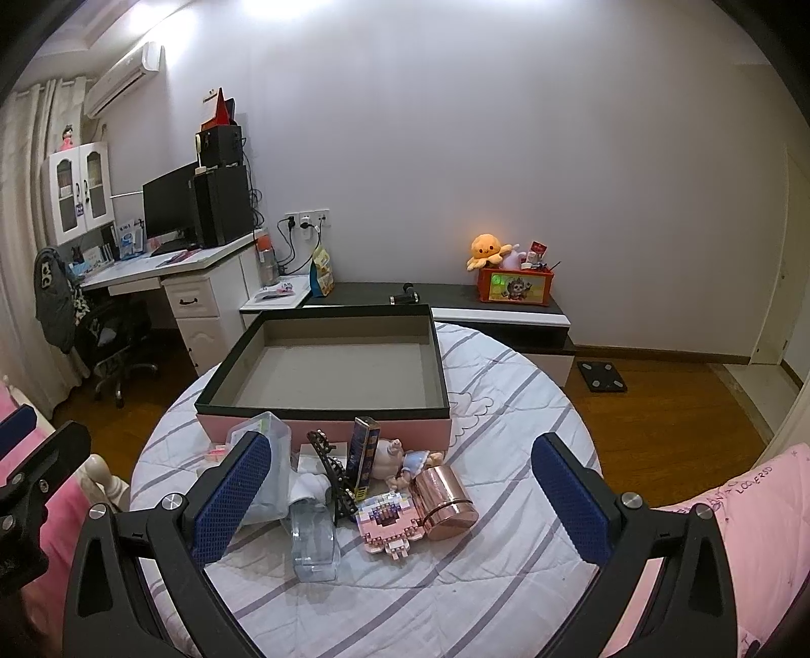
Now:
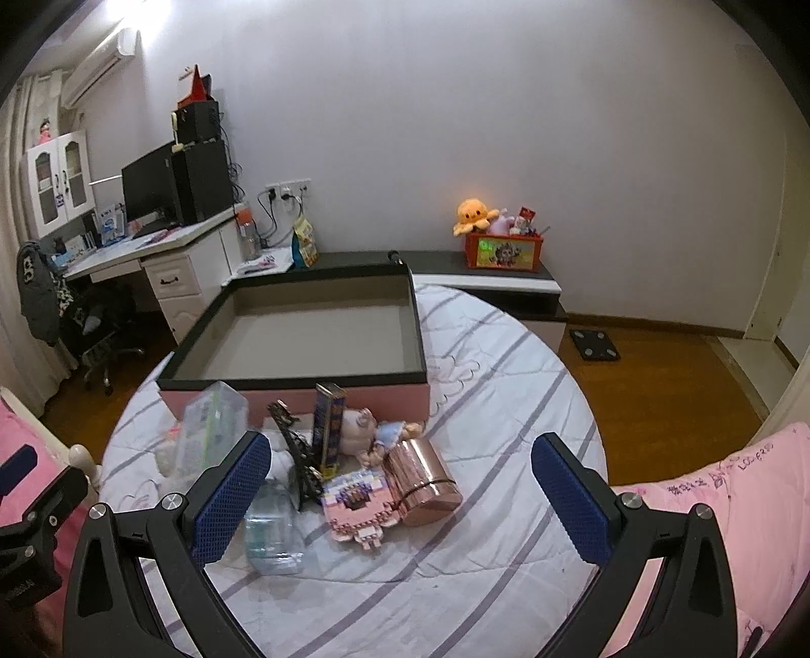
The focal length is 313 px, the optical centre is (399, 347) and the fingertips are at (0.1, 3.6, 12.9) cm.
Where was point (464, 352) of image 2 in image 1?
[480, 389]
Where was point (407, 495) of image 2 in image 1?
[432, 513]
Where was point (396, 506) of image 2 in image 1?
[421, 522]
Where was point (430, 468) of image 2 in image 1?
[451, 490]
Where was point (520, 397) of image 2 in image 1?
[527, 431]
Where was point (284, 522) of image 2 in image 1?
[320, 536]
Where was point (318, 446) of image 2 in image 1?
[353, 471]
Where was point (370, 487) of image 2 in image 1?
[399, 506]
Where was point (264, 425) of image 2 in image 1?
[301, 450]
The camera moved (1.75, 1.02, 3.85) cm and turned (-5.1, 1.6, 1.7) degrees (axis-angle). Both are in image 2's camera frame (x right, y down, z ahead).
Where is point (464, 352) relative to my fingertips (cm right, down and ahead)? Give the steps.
Match in image 1: (480, 389)
Lens distortion: small
Without the rotation = (480, 389) rotated by (5.1, -1.6, -1.7) degrees = (471, 358)
Shift in x = 471 − 464 = 7 px, too small to triangulate
Estimated depth ≈ 35.4 cm
Right of the camera ≈ 7.6 cm
Down from the camera ≈ 0.5 cm
Offset = (right, down, depth) − fingertips = (7.6, 0.5, 35.4) − (0.1, 3.6, 12.9) = (7.5, -3.1, 22.5) cm
Between the fingers? no
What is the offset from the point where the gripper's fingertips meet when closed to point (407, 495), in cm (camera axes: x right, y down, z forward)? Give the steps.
Match in image 1: (432, 513)
Lens distortion: too large to triangulate
Estimated depth ≈ 19.2 cm
Right of the camera ≈ 0.6 cm
Down from the camera ≈ 9.9 cm
Offset = (right, down, depth) − fingertips = (0.6, 9.9, 19.2) − (0.1, 3.6, 12.9) = (0.5, 6.3, 6.3) cm
Between the fingers? no
